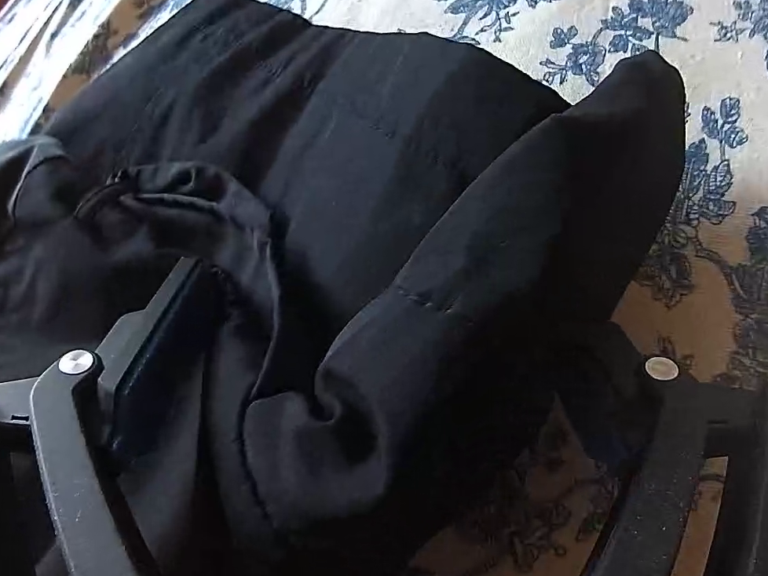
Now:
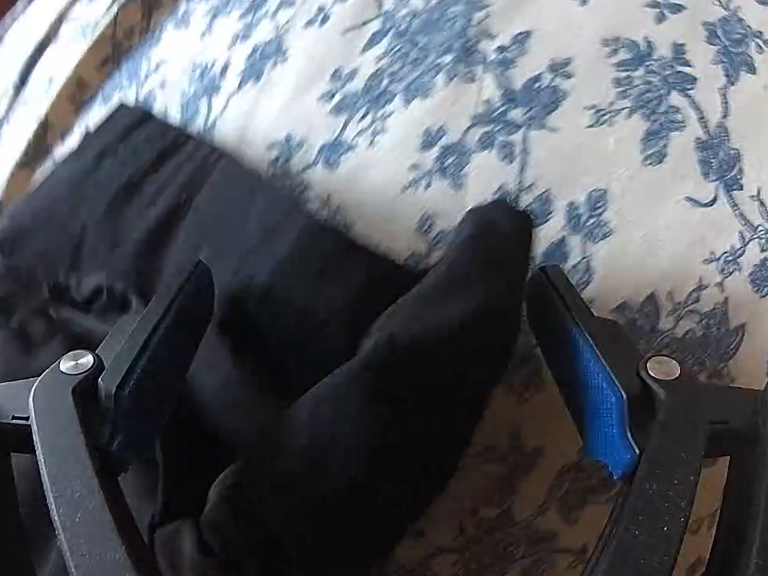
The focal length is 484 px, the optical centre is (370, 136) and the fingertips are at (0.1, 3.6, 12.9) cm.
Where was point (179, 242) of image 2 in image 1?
[301, 121]
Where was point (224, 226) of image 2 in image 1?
[360, 84]
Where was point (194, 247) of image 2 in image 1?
[321, 120]
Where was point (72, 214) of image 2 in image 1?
[147, 101]
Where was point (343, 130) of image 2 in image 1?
[464, 26]
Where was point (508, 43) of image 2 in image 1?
out of view
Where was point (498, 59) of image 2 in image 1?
out of view
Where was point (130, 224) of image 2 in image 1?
[237, 105]
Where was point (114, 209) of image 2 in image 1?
[205, 96]
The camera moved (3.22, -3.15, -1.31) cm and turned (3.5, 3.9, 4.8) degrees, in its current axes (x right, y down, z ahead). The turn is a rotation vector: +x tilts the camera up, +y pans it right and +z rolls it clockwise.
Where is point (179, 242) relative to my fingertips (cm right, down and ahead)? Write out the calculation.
Same point in image 1: (301, 121)
Lens distortion: too large to triangulate
Estimated depth ≈ 17.3 cm
Right of the camera ≈ -7.3 cm
Down from the camera ≈ 4.1 cm
From the fingertips = (right, down, depth) − fingertips = (-7.3, 4.1, 17.3) − (0.1, 3.6, 12.9) = (-7.4, 0.5, 4.4) cm
Between the fingers? no
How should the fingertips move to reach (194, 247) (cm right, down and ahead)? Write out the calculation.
Same point in image 1: (321, 120)
Lens distortion: too large to triangulate
Estimated depth ≈ 16.9 cm
Right of the camera ≈ -6.6 cm
Down from the camera ≈ 4.1 cm
From the fingertips = (right, down, depth) − fingertips = (-6.6, 4.1, 16.9) − (0.1, 3.6, 12.9) = (-6.7, 0.5, 4.0) cm
Between the fingers? no
